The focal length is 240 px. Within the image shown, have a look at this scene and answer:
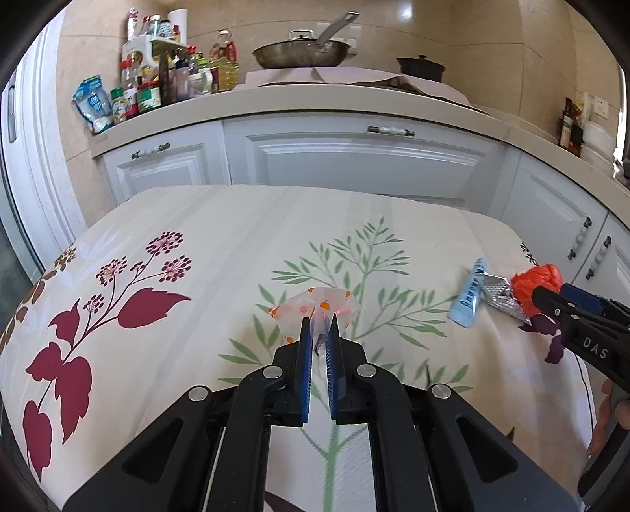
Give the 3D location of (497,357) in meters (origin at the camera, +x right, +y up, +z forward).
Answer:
(0.145, -0.075, 0.145)

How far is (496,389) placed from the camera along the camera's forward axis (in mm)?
125

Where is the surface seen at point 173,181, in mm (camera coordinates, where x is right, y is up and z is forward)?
(-365, 209, 506)

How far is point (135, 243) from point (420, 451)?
36.8cm

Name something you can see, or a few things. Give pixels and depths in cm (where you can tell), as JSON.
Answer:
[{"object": "orange bag", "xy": [538, 282]}, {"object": "floral tablecloth", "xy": [158, 236], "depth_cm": 27.7}, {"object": "dark pot", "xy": [421, 67]}, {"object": "pan", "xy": [303, 51]}]

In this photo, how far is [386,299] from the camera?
0.653 feet

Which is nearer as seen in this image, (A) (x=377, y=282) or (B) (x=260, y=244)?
(A) (x=377, y=282)

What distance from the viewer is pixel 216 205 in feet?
1.108

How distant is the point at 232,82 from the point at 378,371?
90.2cm

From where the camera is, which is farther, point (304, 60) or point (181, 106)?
point (304, 60)

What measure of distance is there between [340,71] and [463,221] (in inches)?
19.33

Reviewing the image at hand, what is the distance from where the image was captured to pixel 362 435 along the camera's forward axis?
4.53 inches

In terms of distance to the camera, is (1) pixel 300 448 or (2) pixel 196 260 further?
(2) pixel 196 260

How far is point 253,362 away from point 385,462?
12.9 centimetres

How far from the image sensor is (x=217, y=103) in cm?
40.4

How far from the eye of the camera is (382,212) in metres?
0.319

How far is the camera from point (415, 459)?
40 millimetres

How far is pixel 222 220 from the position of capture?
0.987 feet
